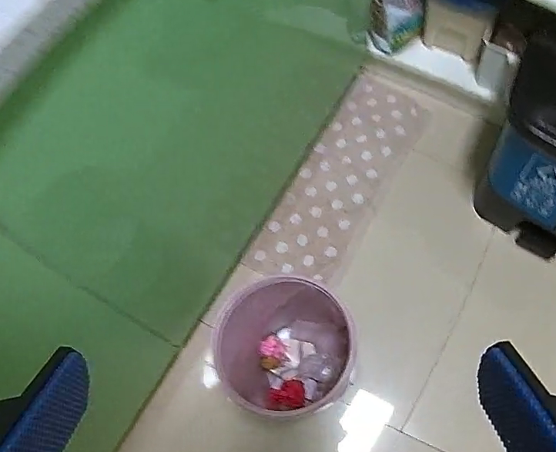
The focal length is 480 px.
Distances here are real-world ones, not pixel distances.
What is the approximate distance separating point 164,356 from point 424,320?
52.4 centimetres

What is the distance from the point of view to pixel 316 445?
849 mm

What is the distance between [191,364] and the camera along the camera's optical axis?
939mm

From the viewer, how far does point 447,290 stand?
3.127ft

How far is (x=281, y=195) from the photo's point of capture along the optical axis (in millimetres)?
1060

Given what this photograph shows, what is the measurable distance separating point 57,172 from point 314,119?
69.4 cm

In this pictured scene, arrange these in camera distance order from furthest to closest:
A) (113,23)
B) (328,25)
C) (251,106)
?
(328,25), (251,106), (113,23)

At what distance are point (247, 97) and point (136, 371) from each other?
0.49 metres

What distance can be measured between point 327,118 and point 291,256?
1.093 ft

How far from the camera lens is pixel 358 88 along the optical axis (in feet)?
3.92

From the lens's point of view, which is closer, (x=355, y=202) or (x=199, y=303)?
(x=199, y=303)

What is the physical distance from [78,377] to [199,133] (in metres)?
0.54

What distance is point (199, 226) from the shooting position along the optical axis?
0.74 meters

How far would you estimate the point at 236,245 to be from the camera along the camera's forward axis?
0.94 m

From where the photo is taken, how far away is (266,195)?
0.96 metres

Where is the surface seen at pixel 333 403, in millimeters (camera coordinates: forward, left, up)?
(880, -109, -348)

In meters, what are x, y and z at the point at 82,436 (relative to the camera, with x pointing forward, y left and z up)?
(0.682, 0.323, -0.348)

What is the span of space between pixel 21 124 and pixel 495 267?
0.94 m

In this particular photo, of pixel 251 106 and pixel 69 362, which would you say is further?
pixel 251 106

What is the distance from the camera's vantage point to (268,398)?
757 mm

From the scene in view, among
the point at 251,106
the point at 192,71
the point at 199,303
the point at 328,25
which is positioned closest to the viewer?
the point at 192,71

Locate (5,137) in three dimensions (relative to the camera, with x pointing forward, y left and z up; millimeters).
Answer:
(328, 216, 70)
